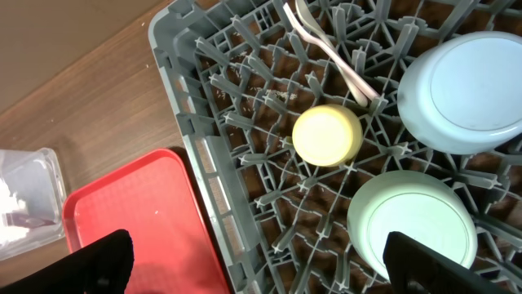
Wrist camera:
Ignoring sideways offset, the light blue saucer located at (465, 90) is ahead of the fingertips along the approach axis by 162 millimetres.
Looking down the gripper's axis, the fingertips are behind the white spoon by 245 millimetres.
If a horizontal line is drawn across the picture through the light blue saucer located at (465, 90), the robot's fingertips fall below it.
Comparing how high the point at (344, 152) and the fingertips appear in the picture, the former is higher.
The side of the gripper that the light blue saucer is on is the right.
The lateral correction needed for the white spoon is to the right.
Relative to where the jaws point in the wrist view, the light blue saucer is 20 millimetres up.
